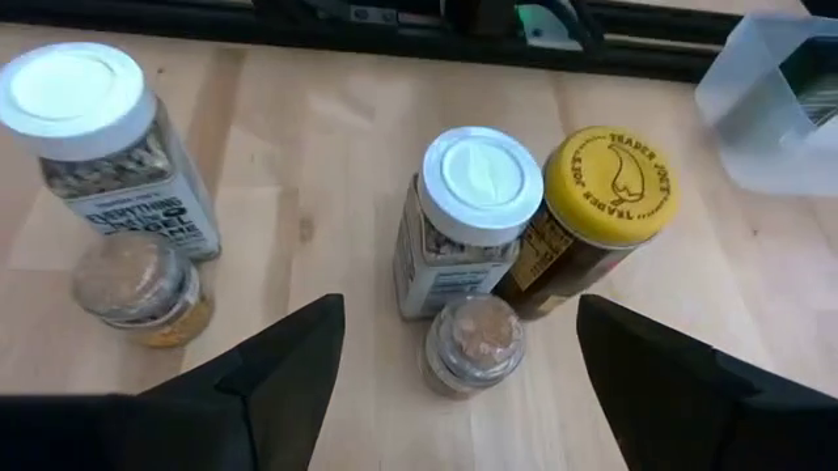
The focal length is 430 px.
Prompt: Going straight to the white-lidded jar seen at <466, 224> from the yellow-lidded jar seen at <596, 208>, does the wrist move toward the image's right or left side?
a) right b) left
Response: b)

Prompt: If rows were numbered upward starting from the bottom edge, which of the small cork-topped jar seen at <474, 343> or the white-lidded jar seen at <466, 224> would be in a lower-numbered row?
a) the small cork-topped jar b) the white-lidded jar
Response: a)

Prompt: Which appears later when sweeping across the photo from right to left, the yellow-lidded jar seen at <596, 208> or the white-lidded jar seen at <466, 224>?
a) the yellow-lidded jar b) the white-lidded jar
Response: b)

